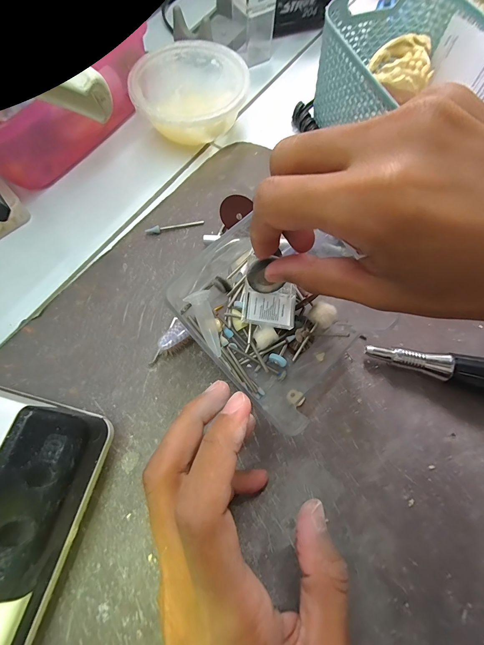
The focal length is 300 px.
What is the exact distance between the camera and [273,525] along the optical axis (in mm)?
177

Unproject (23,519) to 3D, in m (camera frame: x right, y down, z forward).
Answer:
(-0.094, 0.085, 0.128)

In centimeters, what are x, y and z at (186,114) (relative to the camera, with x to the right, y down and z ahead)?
(-4.6, -17.1, 24.5)

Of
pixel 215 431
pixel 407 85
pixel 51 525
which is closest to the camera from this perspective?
pixel 215 431

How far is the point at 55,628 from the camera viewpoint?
15.8 cm

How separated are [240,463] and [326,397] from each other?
0.235ft

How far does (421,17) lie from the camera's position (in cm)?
25.6

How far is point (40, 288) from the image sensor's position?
247 millimetres

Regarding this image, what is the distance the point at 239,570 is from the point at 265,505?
8.6 cm

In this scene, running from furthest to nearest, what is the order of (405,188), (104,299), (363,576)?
(104,299) > (363,576) > (405,188)

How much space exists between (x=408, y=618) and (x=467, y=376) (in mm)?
140

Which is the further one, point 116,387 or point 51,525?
point 116,387

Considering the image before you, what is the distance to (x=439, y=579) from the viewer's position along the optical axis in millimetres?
169

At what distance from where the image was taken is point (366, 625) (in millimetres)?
161

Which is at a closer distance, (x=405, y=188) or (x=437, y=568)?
(x=405, y=188)

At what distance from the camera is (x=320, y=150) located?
11.1 cm

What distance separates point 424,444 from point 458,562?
0.208 ft

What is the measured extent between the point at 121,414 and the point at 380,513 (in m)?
0.173

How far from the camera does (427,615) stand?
0.163m

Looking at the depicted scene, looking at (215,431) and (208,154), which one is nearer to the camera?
(215,431)

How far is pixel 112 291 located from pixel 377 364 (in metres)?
0.205

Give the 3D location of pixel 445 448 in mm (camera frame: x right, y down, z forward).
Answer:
(133, 82, 194)

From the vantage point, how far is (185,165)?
11.15 inches
